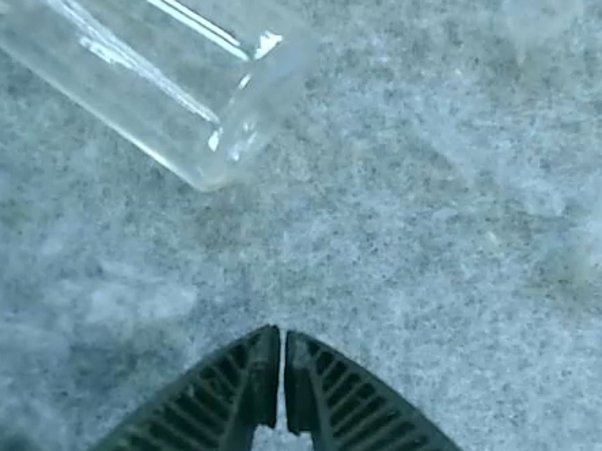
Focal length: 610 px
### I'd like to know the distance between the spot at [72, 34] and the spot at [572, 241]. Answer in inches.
About 5.3 inches.

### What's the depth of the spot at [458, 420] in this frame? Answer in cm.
13.8 centimetres or so.

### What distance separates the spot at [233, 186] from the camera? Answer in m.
I'd estimate 0.149 metres.

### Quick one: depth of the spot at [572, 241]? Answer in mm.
Looks like 148 millimetres.

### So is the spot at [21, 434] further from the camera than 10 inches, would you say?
Nope.

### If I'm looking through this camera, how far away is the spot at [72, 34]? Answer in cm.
Roughly 15.5 centimetres from the viewpoint.

